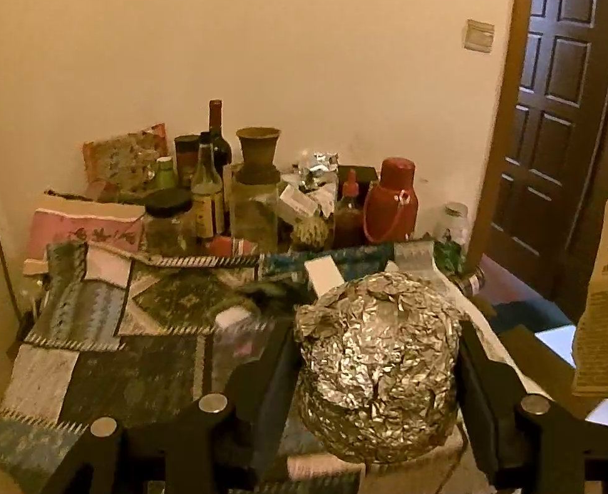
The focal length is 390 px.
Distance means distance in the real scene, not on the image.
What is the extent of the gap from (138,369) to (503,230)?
2.117 m

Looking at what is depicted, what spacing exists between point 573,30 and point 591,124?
0.495 metres

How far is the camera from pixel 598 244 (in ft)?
4.741

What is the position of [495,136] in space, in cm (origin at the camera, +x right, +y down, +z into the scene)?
(57.4, -34.0, 103.0)

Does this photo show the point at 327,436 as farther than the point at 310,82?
No

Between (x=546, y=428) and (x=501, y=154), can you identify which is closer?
(x=546, y=428)

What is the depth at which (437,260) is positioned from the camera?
1.016 metres

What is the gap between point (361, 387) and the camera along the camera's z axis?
10.0cm

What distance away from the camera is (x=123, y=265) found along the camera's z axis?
646 millimetres

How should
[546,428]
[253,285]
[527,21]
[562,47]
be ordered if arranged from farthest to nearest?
[562,47], [527,21], [253,285], [546,428]

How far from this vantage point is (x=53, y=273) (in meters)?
0.603

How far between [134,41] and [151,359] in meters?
0.745

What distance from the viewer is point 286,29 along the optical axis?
0.835 m

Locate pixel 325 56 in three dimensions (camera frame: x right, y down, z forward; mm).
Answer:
(39, -474, 879)

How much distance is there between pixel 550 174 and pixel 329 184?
1.385 metres

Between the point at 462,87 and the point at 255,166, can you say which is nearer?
the point at 255,166

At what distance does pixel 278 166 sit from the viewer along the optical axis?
3.311ft

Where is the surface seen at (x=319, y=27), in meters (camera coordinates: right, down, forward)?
(0.018, -0.539, 0.840)

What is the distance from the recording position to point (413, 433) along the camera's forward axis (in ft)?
0.318

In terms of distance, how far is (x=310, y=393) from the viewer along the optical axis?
0.347 feet

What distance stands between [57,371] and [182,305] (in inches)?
9.90

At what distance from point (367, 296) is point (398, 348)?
1.9cm

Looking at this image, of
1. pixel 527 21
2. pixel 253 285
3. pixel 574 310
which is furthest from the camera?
pixel 574 310
